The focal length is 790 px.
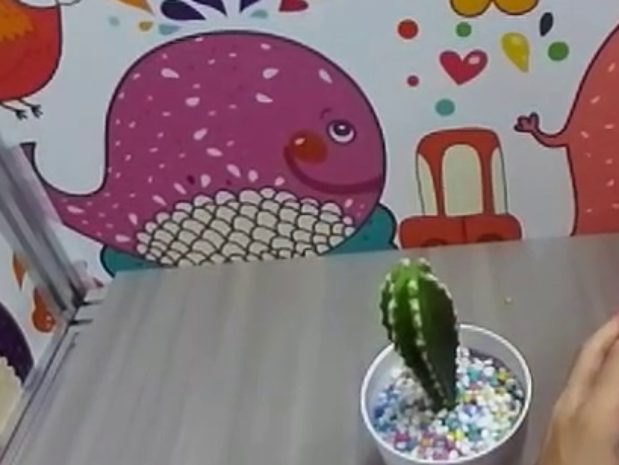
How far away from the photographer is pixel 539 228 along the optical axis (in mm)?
847

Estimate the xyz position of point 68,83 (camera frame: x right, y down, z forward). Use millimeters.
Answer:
(-233, -147, 831)

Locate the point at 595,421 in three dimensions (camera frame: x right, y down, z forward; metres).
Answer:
(0.178, 0.118, 0.471)

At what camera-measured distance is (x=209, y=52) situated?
78.0cm

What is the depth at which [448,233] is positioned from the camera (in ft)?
2.86

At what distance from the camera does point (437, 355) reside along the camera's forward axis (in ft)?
1.77

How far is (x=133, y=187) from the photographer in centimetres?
90.0

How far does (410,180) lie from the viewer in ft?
2.74

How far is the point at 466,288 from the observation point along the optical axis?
82.9cm

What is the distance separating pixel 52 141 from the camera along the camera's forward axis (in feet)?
2.89

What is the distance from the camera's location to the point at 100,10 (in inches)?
30.27
